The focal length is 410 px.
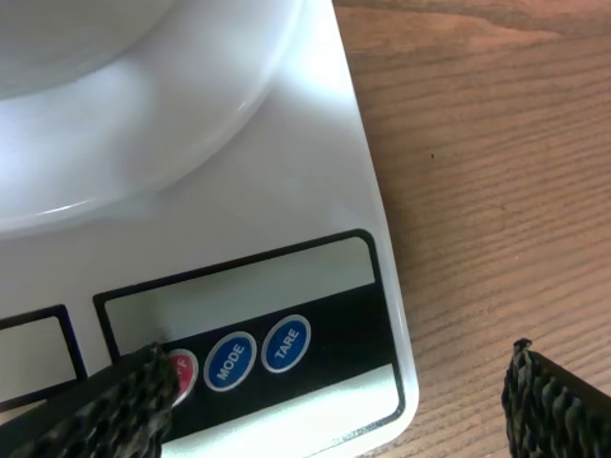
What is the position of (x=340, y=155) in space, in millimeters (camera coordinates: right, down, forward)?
(9, -19, 109)

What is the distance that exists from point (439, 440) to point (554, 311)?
2.51 inches

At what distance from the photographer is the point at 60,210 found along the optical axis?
91 millimetres

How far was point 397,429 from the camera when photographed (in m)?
0.115

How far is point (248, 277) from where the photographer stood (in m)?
0.103

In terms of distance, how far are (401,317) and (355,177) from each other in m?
0.041

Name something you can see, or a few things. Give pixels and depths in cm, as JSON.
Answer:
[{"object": "red button", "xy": [182, 369], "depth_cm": 10.1}, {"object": "white scale", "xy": [353, 410], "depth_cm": 11.1}]

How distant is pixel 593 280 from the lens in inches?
5.92

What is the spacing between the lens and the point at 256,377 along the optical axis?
0.343 feet

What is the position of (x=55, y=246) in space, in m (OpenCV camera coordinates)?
(-0.053, 0.004, 0.093)

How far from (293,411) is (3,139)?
8.7 cm

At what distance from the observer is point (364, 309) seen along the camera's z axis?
0.362 feet

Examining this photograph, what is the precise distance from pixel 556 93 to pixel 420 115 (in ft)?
0.203

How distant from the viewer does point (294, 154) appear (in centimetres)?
10.6

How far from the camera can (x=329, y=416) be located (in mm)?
109

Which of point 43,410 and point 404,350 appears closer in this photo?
point 43,410

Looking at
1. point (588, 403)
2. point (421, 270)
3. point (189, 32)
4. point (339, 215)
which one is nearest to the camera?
point (588, 403)

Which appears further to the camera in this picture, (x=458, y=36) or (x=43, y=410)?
(x=458, y=36)
